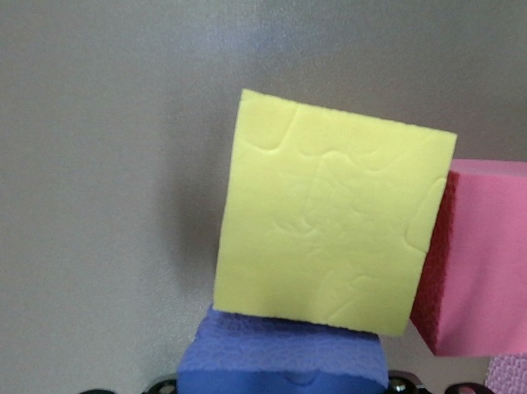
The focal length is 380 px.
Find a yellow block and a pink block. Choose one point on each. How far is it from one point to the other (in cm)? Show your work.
Yellow block: at (335, 190), depth ≈ 9.9 cm
Pink block: at (521, 277), depth ≈ 11.4 cm
Offset across the image ≈ 6.3 cm
Depth offset = 11.4 − 9.9 = 1.5 cm
Straight-line distance = √(offset across the image² + depth offset²) = √(6.3² + 1.5²) = 6.5 cm
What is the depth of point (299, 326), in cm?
12.1
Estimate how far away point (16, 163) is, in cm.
15.1
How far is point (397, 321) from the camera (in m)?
0.110
